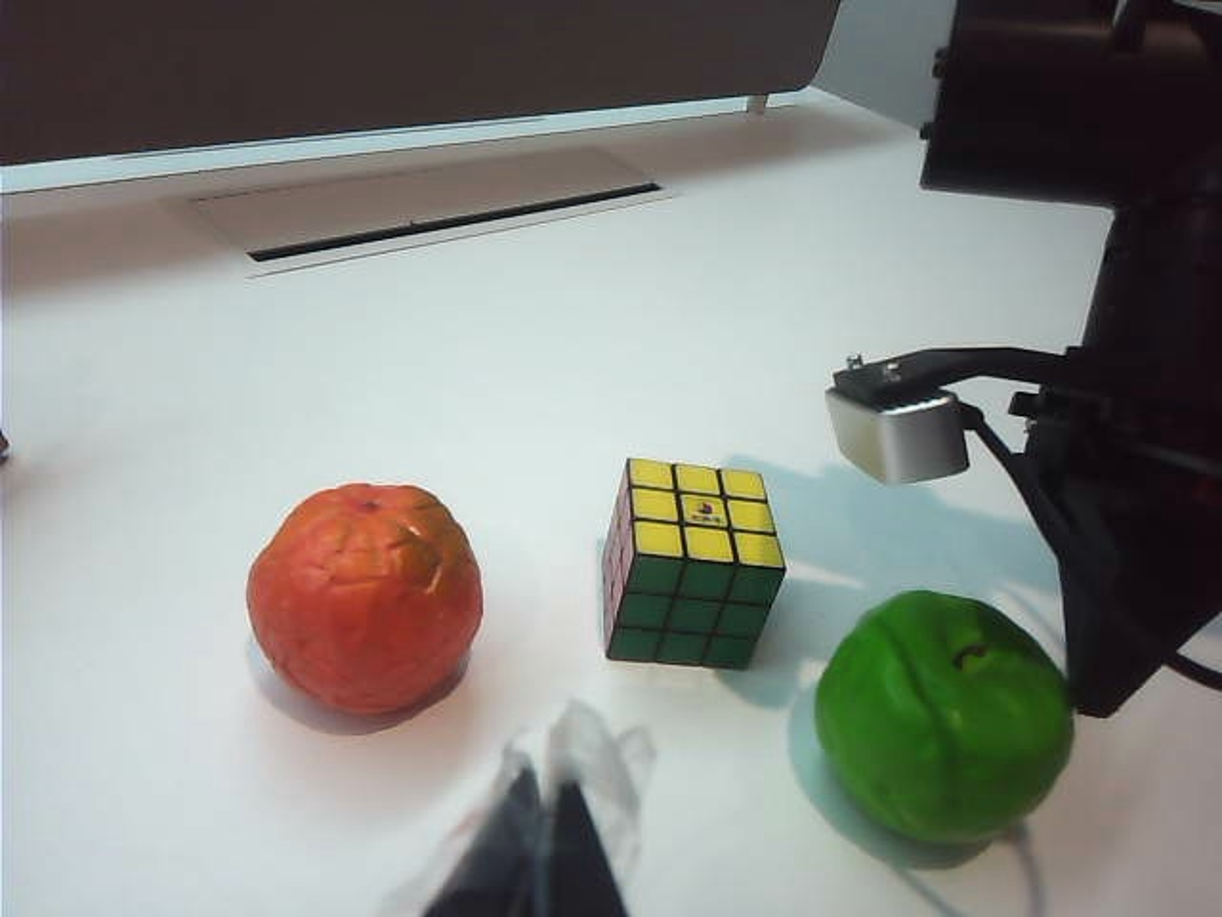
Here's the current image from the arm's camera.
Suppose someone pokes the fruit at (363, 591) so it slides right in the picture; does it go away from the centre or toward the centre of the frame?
toward the centre
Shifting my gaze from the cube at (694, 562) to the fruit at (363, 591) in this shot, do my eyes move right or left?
left
